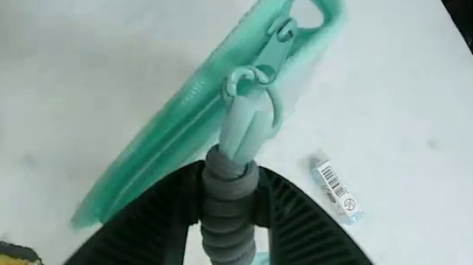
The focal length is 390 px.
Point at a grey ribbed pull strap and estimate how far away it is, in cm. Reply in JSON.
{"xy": [229, 180], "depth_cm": 11.2}
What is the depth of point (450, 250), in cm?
36.3
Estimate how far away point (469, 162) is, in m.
0.388
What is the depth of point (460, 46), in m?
0.417
